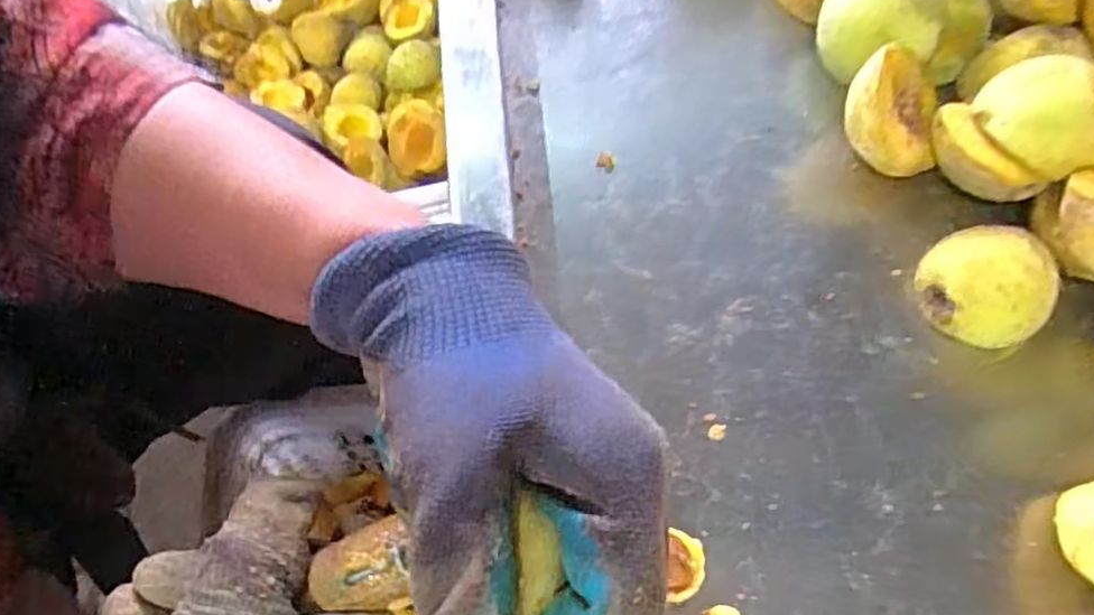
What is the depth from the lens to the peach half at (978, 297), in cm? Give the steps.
Edges: (912, 287), (1062, 287)
Real size across the line of sight ≈ 6.9 cm
Apparent size = 1062 − 912 = 150 px
Focal length ≈ 750 px
Depth = focal length × real size ÷ apparent size = 750 × 6.9 ÷ 150 = 34.5 cm
